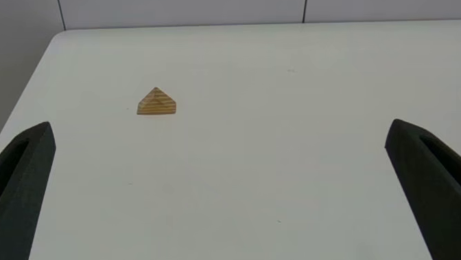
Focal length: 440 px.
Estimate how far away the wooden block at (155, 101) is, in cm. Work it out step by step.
Actual size ≈ 4.3 cm
Endpoints: (140, 101), (174, 101)
Size in the image = 174 − 140 = 34 px
Distance = focal length × actual size ÷ size in the image = 440 × 4.3 ÷ 34 = 55.6 cm
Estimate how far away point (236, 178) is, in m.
0.457
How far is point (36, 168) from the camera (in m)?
0.106
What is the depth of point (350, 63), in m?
0.628
